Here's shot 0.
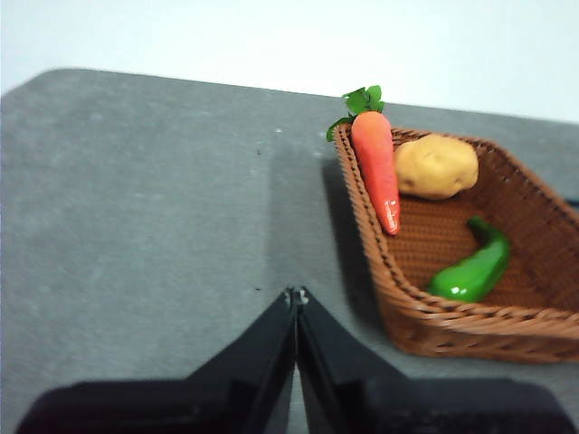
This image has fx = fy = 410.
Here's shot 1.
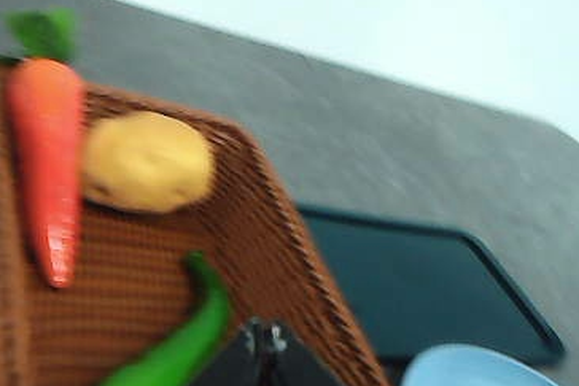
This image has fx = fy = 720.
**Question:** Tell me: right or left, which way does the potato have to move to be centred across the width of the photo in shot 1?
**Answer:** Right

